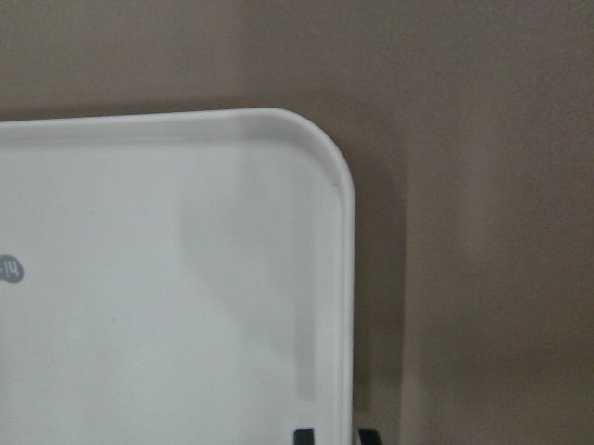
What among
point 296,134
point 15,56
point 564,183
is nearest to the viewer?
point 564,183

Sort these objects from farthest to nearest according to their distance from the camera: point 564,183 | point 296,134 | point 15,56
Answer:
point 15,56 > point 296,134 > point 564,183

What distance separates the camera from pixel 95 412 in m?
0.23

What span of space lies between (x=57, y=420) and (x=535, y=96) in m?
0.28

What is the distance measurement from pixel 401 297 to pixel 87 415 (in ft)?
0.60

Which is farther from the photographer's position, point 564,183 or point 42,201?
point 42,201

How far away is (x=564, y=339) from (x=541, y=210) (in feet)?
0.15

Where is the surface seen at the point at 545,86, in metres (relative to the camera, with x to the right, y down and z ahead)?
(0.078, -0.042, 0.134)

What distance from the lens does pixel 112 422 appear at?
8.90 inches

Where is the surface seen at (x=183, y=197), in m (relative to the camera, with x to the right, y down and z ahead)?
(-0.051, -0.011, 0.189)

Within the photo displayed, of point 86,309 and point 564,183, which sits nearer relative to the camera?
point 564,183

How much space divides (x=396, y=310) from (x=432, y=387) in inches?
1.28

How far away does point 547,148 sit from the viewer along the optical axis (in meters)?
0.14

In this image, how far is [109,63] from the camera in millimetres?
196

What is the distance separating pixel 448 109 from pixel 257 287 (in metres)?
0.10

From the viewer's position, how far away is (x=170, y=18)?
18.0 cm

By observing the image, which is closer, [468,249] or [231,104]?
[468,249]

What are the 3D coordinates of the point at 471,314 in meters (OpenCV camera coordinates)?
(0.062, 0.033, 0.153)

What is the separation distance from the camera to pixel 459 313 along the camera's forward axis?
6.09 inches

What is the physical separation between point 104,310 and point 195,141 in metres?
0.10

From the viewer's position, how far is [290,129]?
0.16 metres

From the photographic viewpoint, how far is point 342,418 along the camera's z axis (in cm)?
17.5

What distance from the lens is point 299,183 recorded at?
16.8 cm
